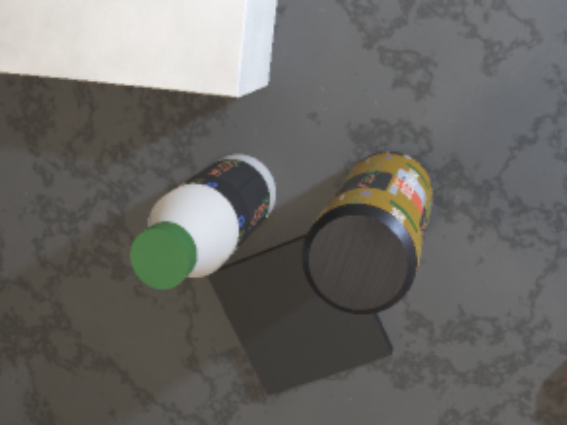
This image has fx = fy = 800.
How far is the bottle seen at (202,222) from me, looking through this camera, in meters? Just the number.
0.395

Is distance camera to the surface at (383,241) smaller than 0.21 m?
No.

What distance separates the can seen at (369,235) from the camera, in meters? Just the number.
0.350

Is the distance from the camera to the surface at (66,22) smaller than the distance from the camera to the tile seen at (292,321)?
Yes.

